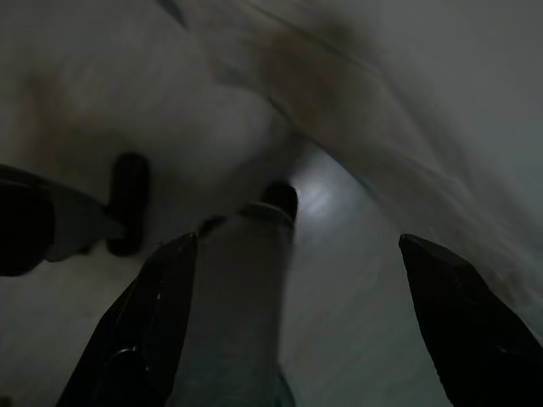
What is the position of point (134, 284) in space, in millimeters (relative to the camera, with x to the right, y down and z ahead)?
(-32, 20, 81)

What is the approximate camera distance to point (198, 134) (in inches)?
23.92

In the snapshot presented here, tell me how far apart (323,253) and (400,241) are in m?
0.533

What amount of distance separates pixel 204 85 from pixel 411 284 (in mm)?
554

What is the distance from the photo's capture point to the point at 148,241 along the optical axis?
647 mm

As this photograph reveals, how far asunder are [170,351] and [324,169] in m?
0.542

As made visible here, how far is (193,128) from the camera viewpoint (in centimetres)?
60.6

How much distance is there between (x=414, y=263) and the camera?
102 millimetres

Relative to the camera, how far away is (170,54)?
1.888 ft

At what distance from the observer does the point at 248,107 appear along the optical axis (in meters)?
0.592

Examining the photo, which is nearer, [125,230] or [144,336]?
[144,336]

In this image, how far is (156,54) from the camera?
1.893ft

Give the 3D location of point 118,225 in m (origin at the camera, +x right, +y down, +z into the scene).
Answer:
(-0.208, 0.036, 0.465)

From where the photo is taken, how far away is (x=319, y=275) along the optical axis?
0.646 m

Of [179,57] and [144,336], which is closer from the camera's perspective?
[144,336]

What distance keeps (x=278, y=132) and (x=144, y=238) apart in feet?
1.047

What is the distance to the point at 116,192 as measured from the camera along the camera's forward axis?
59.3cm

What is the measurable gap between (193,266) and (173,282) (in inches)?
0.77

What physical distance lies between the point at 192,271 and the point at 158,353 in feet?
0.104

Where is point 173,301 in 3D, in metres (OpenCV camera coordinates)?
(-0.025, 0.026, 0.086)
